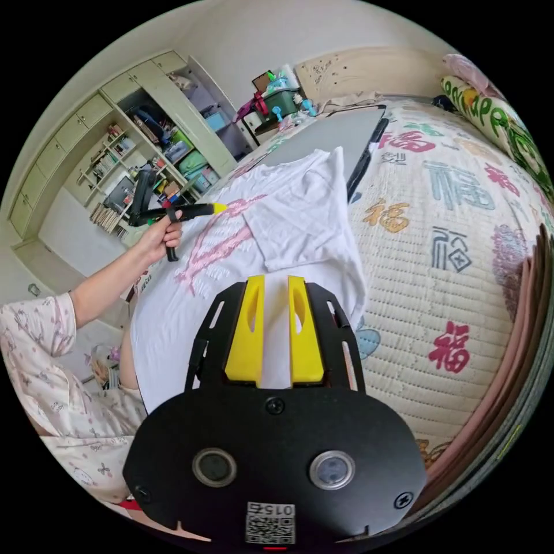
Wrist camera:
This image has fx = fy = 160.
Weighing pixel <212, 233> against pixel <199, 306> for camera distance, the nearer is pixel <199, 306>.
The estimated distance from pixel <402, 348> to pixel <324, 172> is 42.0cm.
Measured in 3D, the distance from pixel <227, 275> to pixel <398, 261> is 30.7cm.
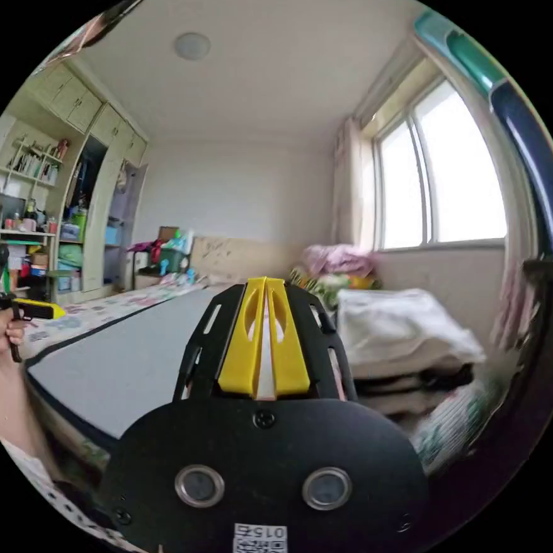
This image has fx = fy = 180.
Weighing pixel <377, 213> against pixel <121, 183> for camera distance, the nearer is pixel <377, 213>.
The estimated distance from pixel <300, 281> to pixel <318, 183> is 213.2cm.
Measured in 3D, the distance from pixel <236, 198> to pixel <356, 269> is 248.3cm.
